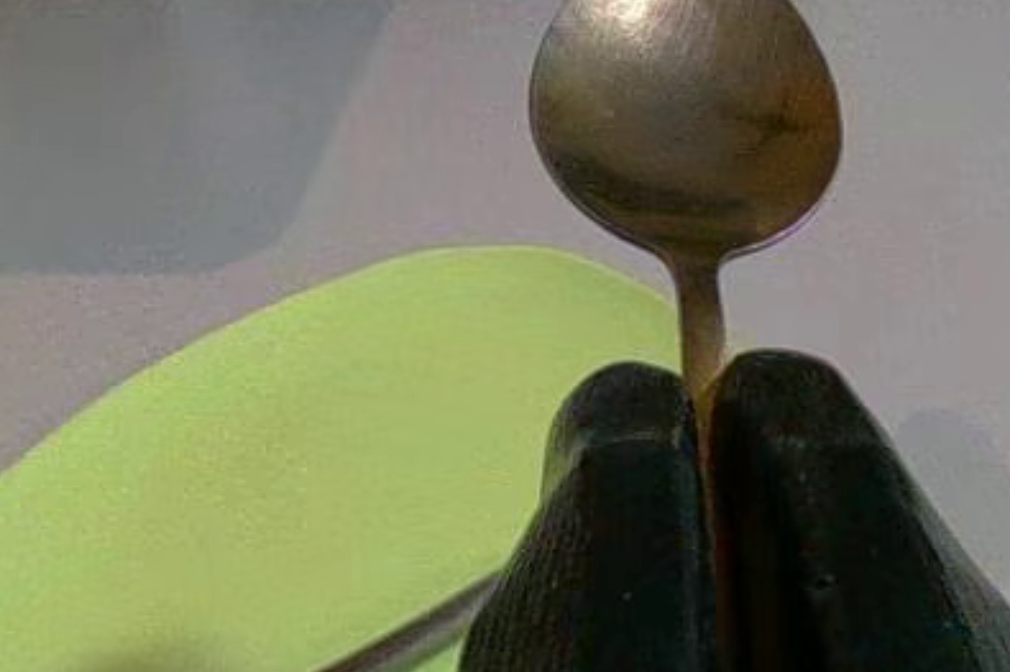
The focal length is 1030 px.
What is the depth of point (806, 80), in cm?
13.1
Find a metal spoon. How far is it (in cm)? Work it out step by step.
Pixel: (681, 88)
Edges: (597, 218), (826, 74)
Size in the image = sqrt((826 - 597)^2 + (218 - 74)^2) = 271 px
Actual size ≈ 3.5 cm
Distance from the camera = focal length * actual size / size in the image = 1030 * 3.5 / 271 = 13.3 cm
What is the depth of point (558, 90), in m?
0.127
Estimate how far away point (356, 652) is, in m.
0.218
